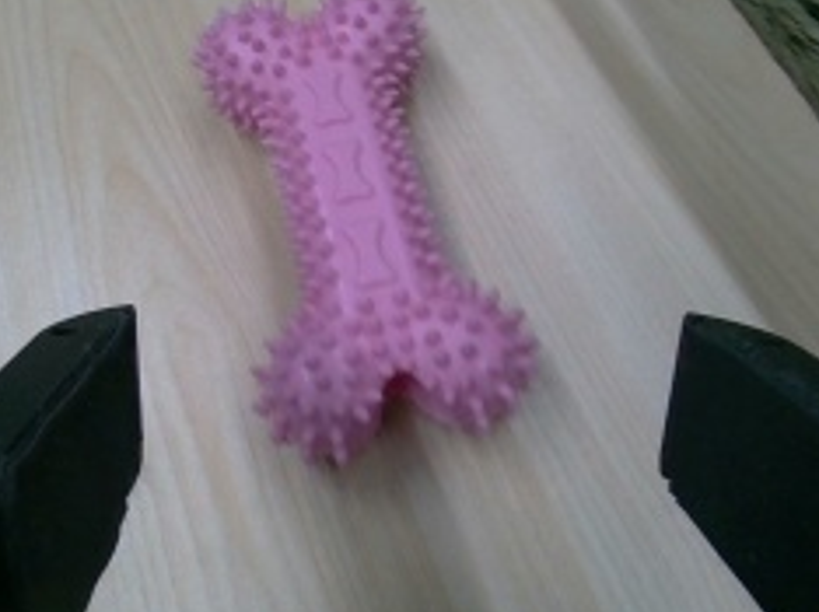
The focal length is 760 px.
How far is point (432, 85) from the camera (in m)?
0.207
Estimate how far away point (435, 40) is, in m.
0.213
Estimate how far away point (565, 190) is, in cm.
19.2
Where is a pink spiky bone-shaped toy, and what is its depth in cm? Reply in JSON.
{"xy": [397, 330], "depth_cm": 15.4}
